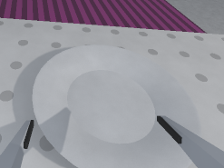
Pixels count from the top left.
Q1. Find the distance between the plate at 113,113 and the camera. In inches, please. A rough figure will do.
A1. 9 in

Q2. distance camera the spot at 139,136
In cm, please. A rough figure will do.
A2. 21 cm

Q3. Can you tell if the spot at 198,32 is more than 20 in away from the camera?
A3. No

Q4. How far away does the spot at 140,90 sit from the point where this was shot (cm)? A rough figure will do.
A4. 25 cm

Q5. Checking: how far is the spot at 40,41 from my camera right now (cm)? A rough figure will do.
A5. 27 cm

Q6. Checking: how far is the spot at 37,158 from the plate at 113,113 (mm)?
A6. 88 mm

